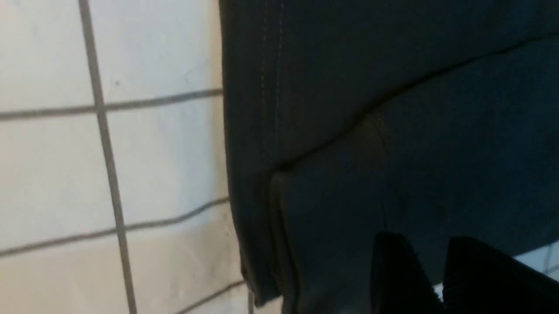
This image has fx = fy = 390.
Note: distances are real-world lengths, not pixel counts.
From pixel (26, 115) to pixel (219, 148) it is 5.8cm.
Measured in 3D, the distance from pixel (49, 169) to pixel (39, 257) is 2.9cm.
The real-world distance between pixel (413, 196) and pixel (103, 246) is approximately 13.7cm.
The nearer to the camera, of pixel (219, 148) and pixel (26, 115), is pixel (26, 115).
